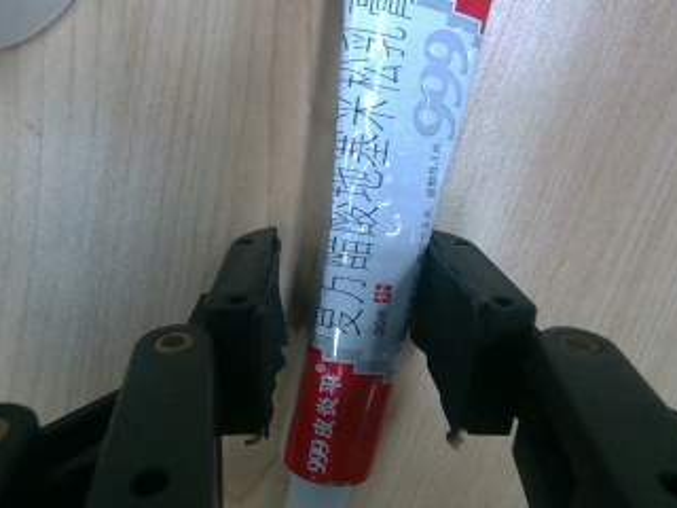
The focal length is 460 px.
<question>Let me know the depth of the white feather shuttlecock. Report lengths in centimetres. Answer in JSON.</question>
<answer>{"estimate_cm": null}</answer>
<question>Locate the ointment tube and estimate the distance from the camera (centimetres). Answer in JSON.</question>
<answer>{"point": [388, 212], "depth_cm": 8.0}</answer>
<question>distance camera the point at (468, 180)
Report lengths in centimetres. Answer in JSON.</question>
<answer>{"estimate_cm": 10.6}</answer>
